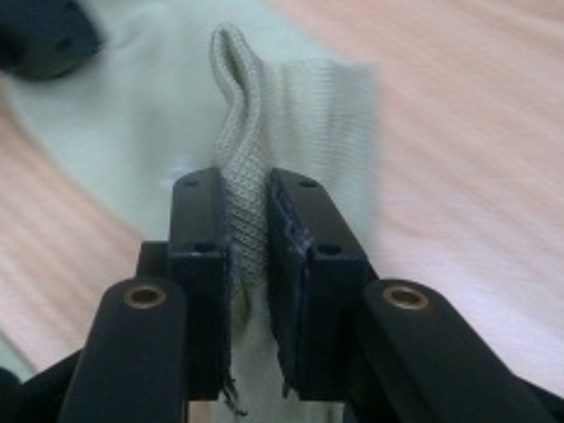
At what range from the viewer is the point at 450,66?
168 mm

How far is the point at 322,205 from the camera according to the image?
0.094 m

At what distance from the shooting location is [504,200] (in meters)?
0.158

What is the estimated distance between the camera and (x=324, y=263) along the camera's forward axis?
78 millimetres

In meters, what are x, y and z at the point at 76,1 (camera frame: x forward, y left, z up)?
(0.124, 0.051, 0.053)

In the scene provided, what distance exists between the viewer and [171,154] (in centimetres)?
13.2

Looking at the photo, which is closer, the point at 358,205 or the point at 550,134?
the point at 358,205

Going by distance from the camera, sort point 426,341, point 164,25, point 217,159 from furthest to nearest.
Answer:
point 164,25
point 217,159
point 426,341

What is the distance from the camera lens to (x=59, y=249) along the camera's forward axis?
13.0 centimetres

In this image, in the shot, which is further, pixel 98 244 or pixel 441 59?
pixel 441 59

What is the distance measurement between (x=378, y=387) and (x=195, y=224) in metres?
0.036

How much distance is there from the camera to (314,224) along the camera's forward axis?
86mm

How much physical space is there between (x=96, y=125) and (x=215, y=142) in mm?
32

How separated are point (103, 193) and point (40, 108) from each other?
0.110ft

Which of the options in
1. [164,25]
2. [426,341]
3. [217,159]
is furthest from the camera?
[164,25]

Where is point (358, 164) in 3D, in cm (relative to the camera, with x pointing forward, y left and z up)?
(14.2, -1.9, 1.2)

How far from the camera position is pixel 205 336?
3.03 inches

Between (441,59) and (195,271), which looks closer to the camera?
(195,271)

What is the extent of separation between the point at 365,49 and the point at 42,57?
9.5cm

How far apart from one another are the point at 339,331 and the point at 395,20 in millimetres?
121

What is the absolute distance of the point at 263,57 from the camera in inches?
6.00

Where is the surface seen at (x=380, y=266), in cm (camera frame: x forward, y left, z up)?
(14.5, -2.5, -1.4)

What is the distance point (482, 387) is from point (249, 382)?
0.056m
